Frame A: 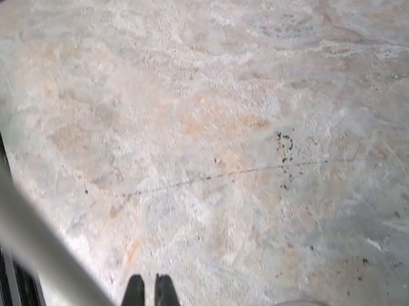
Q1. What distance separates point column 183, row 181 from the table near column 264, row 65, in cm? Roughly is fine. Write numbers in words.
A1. sixteen centimetres

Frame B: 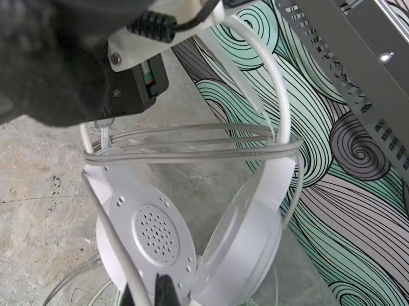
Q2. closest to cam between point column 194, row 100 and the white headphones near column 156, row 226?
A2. the white headphones near column 156, row 226

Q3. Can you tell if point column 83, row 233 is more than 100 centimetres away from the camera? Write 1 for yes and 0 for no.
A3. 0

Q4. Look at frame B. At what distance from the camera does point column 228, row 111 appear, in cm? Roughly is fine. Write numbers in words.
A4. seventy-eight centimetres

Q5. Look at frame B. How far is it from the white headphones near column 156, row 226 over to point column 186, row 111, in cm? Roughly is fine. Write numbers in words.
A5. forty-eight centimetres

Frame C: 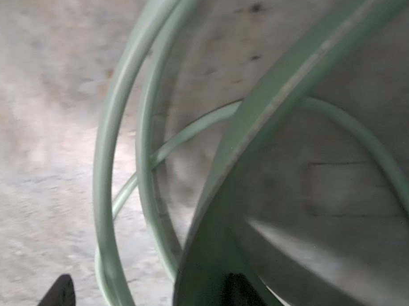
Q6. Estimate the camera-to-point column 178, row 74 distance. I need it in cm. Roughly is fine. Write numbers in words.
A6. eleven centimetres

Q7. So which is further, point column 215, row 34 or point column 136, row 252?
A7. point column 136, row 252

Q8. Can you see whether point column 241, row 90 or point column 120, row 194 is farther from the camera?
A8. point column 120, row 194

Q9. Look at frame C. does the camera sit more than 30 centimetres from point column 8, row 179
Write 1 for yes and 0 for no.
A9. 0

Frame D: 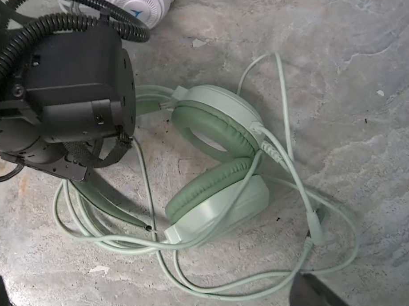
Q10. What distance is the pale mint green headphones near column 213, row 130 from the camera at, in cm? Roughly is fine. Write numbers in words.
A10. thirty-three centimetres

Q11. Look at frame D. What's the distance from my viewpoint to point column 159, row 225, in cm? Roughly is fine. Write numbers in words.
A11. thirty-six centimetres

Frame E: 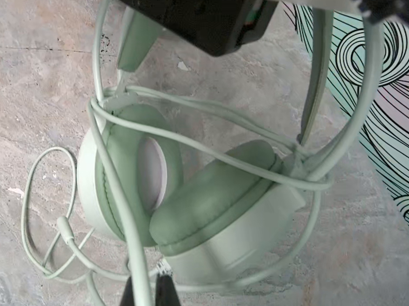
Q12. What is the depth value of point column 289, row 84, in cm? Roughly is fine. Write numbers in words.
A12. sixty-four centimetres

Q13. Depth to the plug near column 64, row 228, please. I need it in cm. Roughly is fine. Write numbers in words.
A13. thirty-seven centimetres

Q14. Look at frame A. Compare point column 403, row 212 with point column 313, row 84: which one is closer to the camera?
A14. point column 403, row 212

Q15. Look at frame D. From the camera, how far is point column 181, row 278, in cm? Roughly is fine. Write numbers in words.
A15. thirty-four centimetres

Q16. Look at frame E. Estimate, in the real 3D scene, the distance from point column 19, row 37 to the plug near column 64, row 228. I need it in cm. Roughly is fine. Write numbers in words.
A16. twenty-six centimetres

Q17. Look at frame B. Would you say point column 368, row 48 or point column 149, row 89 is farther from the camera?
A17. point column 368, row 48

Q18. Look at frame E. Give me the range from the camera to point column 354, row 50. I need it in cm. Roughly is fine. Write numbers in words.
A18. sixty-five centimetres

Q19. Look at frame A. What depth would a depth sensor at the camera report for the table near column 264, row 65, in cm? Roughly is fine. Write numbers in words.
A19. thirty-seven centimetres

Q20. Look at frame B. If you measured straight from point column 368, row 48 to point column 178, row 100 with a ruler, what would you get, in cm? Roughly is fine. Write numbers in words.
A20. forty-two centimetres

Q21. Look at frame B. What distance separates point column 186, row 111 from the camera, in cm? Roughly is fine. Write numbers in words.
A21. seventy-four centimetres

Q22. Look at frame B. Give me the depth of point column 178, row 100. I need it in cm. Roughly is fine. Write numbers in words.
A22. seventy-three centimetres

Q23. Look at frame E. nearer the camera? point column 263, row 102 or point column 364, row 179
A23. point column 263, row 102

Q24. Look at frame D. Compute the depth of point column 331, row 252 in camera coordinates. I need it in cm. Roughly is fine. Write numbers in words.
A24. thirty-seven centimetres

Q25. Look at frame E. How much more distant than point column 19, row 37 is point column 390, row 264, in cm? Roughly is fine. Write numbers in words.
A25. twenty-eight centimetres

